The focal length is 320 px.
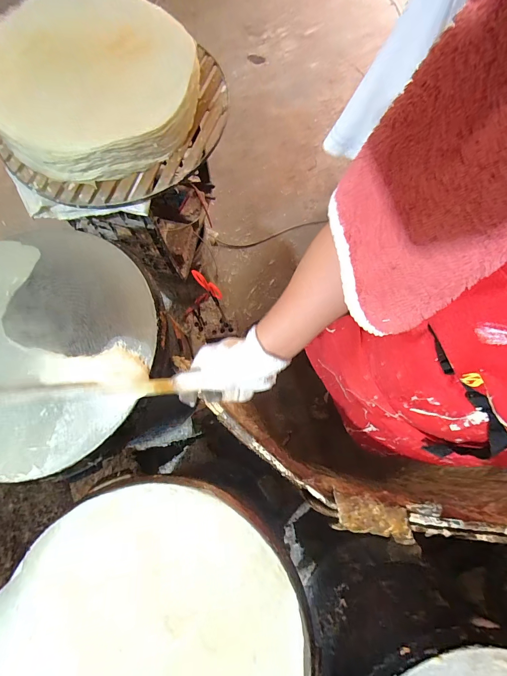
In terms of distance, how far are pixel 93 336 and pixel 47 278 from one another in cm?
13.0

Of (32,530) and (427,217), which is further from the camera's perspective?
(32,530)

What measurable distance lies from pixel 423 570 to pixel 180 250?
100.7 centimetres

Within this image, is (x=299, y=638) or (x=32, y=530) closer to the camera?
(x=299, y=638)

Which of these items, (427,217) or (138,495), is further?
(138,495)

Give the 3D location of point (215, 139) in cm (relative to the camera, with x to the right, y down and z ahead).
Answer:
(-7.6, -39.9, 64.4)

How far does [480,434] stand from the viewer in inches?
13.81

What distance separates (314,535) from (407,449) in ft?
2.041

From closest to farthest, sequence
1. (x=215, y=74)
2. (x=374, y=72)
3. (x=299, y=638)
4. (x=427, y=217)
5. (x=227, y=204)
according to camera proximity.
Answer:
(x=427, y=217) → (x=374, y=72) → (x=299, y=638) → (x=215, y=74) → (x=227, y=204)

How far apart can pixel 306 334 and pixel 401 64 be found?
0.246 m

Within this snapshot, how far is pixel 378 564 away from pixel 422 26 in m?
0.800

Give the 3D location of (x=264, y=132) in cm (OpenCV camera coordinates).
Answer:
(5.8, -110.4, 171.9)

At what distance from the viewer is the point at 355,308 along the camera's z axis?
229 millimetres

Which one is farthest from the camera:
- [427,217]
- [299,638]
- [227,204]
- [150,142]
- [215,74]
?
[227,204]

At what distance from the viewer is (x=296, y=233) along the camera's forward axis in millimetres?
1543

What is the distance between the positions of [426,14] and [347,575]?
0.829 metres

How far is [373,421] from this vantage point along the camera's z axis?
64.2 cm

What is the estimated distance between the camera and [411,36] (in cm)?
21.6

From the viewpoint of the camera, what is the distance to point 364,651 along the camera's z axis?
0.457m

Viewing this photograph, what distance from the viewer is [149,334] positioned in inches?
18.98

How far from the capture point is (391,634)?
1.467 feet

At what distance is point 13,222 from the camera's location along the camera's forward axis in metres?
1.719

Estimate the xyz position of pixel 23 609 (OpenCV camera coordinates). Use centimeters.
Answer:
(-27.6, 32.6, 38.5)
